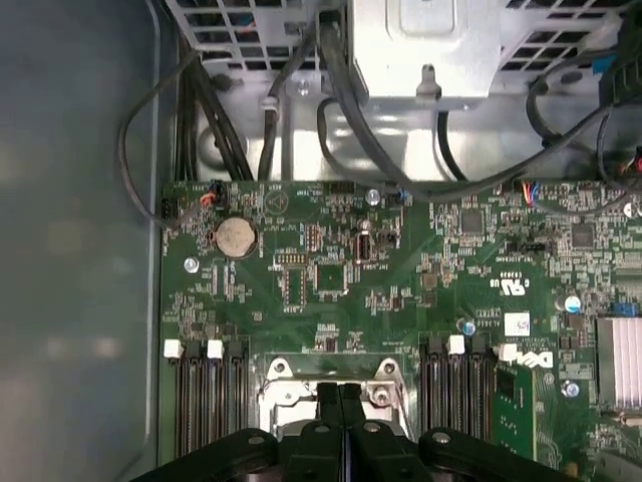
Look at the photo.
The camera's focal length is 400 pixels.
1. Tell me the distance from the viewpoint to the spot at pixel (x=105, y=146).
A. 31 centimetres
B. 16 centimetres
B
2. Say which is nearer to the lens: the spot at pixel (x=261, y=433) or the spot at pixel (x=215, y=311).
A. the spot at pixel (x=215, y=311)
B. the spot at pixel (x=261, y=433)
B
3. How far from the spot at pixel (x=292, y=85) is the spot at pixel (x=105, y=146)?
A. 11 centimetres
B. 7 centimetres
A
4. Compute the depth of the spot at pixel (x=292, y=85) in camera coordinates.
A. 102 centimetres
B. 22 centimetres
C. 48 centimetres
B
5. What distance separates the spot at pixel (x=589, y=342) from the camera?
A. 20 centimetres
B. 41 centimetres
A
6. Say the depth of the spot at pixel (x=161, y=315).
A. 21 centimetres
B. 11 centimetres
A
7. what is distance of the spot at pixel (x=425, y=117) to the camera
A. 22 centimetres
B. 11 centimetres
A
